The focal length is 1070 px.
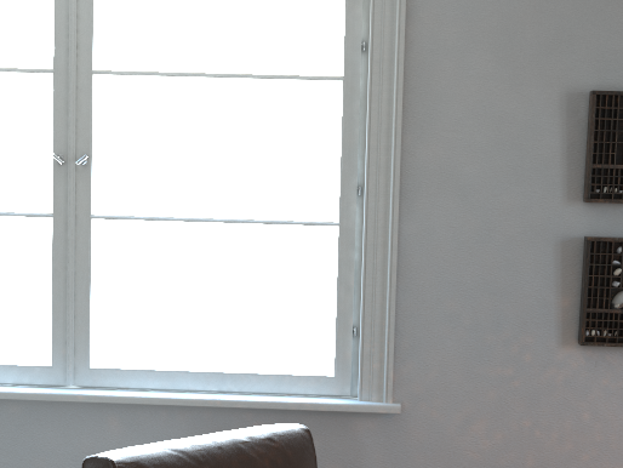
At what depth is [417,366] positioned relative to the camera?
13.6ft

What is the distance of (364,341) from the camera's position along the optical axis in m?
4.14

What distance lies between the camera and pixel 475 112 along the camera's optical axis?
13.5 feet

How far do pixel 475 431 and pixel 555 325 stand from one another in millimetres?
513

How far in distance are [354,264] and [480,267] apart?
487 millimetres

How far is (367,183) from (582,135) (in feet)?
2.73

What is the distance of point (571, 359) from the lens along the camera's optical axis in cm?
411

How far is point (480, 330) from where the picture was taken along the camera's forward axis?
13.5 ft

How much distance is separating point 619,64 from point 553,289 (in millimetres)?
879

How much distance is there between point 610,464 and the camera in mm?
4100

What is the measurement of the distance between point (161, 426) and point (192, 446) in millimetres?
1051

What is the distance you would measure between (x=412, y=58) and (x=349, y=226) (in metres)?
0.68

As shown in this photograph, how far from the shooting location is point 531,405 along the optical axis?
13.5 feet

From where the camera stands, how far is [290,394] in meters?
4.23

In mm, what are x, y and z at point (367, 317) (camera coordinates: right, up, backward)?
(218, -322, -4134)

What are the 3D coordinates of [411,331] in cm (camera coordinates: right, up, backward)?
(39, -38, -414)

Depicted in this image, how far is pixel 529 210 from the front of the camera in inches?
162

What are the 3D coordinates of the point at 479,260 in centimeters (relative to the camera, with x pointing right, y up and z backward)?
(65, -10, -412)
